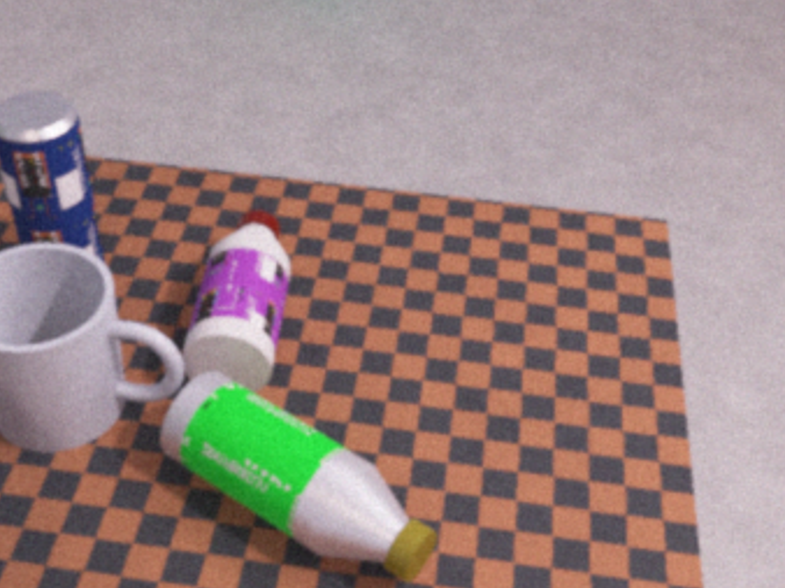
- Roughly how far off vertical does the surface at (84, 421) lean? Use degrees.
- Around 3 degrees
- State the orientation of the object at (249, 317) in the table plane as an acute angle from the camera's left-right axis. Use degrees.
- Around 87 degrees
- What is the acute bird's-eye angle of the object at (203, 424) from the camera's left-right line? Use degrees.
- Around 35 degrees
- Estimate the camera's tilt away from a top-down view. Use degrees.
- Around 47 degrees
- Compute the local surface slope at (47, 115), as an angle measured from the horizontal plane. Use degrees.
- Around 1 degree
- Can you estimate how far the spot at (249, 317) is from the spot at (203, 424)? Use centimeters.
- Around 8.5 centimetres
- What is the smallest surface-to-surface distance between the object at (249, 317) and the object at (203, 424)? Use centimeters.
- Around 1.6 centimetres
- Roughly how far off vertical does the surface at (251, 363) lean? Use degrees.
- Around 0 degrees
